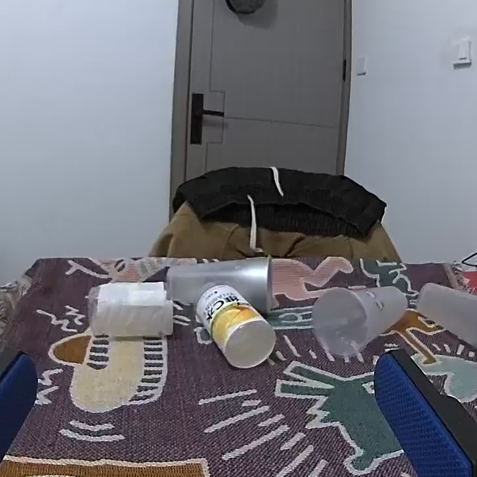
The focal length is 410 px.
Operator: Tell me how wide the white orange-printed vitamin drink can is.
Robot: approx. 5.8 centimetres
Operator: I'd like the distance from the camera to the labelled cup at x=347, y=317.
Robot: approx. 46.0 centimetres
